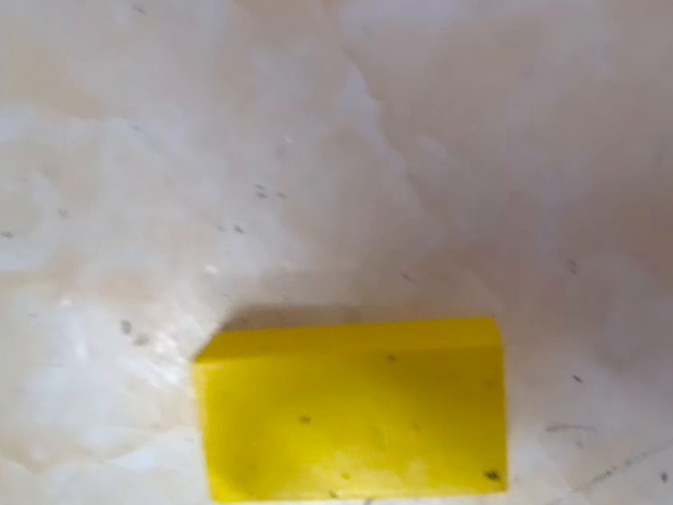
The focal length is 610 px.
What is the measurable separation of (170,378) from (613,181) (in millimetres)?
103

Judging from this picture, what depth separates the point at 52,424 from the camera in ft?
0.47

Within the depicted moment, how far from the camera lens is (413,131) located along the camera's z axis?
0.12 meters

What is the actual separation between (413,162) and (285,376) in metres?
0.05

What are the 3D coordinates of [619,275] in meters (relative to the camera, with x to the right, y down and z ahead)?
(0.059, 0.004, 0.124)

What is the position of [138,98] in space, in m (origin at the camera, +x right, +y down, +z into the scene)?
(-0.040, -0.030, 0.128)

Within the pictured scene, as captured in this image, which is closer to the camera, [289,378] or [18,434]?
[289,378]

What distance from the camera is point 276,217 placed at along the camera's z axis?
12.9cm

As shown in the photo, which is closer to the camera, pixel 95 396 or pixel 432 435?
pixel 432 435

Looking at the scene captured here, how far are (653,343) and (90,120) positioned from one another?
0.13 m

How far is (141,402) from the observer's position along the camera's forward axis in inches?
5.49

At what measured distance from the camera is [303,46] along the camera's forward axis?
123mm

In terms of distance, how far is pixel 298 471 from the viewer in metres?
0.12

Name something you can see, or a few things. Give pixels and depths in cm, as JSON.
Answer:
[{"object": "single yellow block", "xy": [352, 416], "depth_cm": 11.9}]

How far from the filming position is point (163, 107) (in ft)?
0.42

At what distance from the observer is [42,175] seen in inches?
5.23

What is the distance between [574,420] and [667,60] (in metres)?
0.07
